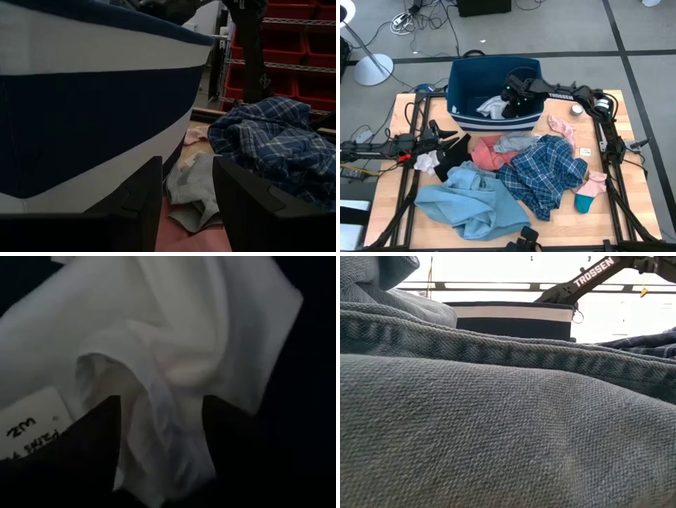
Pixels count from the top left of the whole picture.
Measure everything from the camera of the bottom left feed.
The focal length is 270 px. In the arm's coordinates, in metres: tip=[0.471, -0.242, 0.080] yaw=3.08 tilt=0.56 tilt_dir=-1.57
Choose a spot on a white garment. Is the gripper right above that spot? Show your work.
White garment: at (154, 389)
Going straight down, the gripper lands at: (160, 406)
Gap right in the picture ~ -0.002 m
Gap up in the picture ~ 0.008 m
Picture right, in the arm's axes = (cos(yaw), sin(yaw)) = (cos(3.08), sin(3.08)) = (-0.998, 0.062)
Picture up, in the arm's axes = (-sin(yaw), cos(yaw)) = (-0.062, -0.998)
Move = gap right * picture right + gap up * picture up = -0.002 * (-0.998, 0.062) + 0.008 * (-0.062, -0.998) = (0.002, -0.008) m
Goal = tip + move = (0.471, -0.242) + (0.002, -0.008) = (0.473, -0.250) m
Distance to move = sqrt(0.002**2 + (-0.008)**2) = 0.008 m
Lined up (within 0.02 m)? 0.008 < 0.02, so yes
